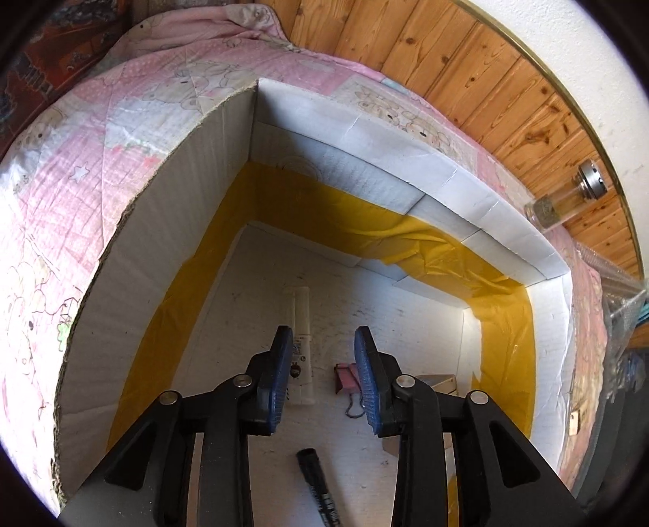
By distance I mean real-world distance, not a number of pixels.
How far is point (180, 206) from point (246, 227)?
109 millimetres

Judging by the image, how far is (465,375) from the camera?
18.1 centimetres

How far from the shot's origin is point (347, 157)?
103 millimetres

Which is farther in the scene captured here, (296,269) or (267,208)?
(296,269)

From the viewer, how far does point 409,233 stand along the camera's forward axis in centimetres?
14.0

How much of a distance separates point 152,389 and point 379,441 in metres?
0.158

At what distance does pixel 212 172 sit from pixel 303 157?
0.143 ft

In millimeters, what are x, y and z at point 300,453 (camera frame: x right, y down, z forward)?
(-14, 126, 136)

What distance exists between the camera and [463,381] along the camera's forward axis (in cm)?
18.0

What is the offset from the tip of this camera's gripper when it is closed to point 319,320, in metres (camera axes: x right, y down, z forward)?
(-0.001, 0.002, 0.044)

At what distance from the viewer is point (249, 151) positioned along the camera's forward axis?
0.368ft

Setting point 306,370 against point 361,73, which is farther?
point 361,73

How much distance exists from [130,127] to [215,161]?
0.232 metres

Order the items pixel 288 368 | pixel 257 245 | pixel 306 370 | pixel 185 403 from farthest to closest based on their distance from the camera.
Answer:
pixel 257 245 → pixel 306 370 → pixel 288 368 → pixel 185 403

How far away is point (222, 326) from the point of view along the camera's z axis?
15.4 centimetres

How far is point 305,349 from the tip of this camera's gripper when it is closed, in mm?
34

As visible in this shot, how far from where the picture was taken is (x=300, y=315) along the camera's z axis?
17.1 centimetres

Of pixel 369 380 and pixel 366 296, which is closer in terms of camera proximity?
pixel 369 380

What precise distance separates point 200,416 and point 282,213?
12.5cm

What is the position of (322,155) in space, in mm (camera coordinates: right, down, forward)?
(1, -51, 105)

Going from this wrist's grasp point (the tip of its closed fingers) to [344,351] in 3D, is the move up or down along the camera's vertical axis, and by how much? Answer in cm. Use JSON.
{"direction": "down", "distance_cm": 2.4}

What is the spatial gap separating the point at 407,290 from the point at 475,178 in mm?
126

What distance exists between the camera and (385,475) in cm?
14.3

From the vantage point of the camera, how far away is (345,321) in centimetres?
17.9

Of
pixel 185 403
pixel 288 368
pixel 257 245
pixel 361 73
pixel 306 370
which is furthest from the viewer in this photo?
pixel 361 73

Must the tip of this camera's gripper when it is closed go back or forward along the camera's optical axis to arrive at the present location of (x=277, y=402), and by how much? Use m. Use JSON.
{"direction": "back", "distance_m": 0.058}

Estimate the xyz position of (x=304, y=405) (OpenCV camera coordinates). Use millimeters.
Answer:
(-12, 92, 151)
